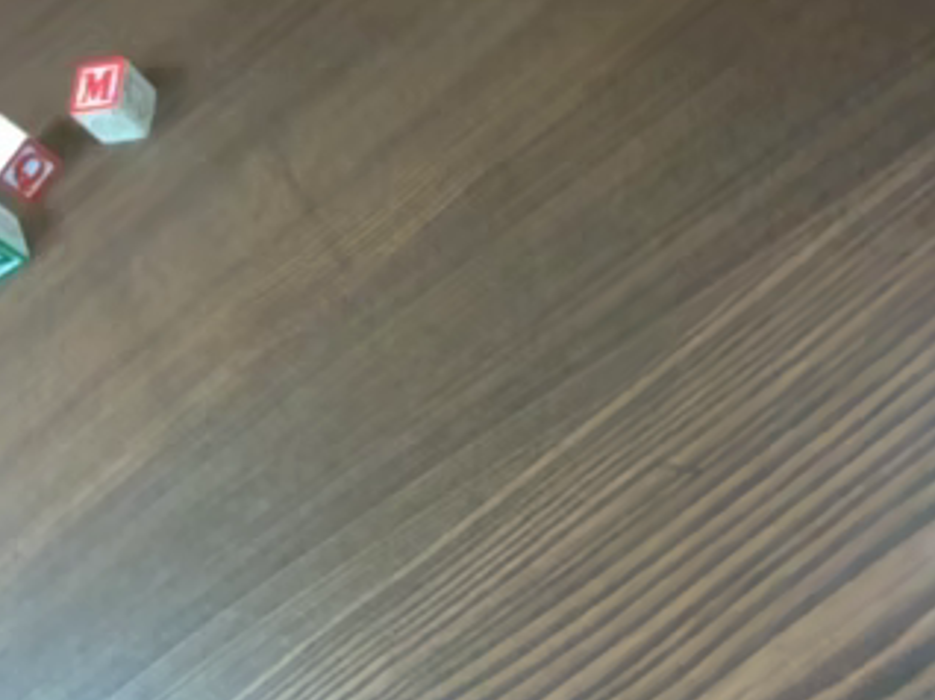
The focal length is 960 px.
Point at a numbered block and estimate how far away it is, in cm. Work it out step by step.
Pixel: (116, 98)
Edges: (113, 57), (113, 142)
Apparent span = 142 - 57 = 85 px
Physical span ≈ 4.3 cm
Depth = focal length × physical span / apparent span = 960 × 4.3 / 85 = 48.6 cm
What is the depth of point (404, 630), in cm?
38.7
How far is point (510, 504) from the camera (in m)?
0.39
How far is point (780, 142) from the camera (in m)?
0.39
